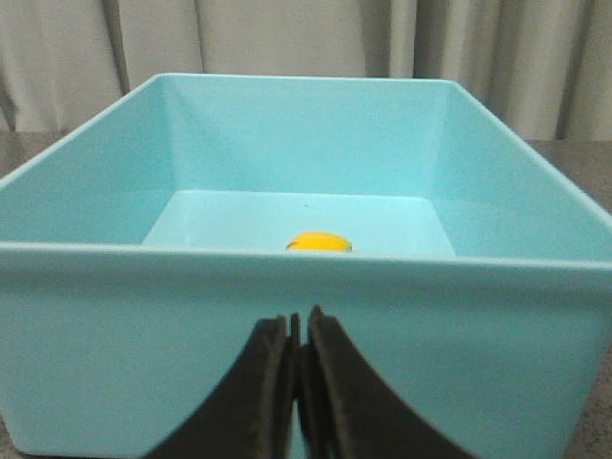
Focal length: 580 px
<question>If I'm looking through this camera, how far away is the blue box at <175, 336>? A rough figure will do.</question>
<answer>Close to 8 inches.</answer>
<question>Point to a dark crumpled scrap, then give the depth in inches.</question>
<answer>This photo doesn't show any dark crumpled scrap.</answer>
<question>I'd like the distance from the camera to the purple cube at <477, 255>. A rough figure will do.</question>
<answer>No purple cube in view, so I can't say.</answer>
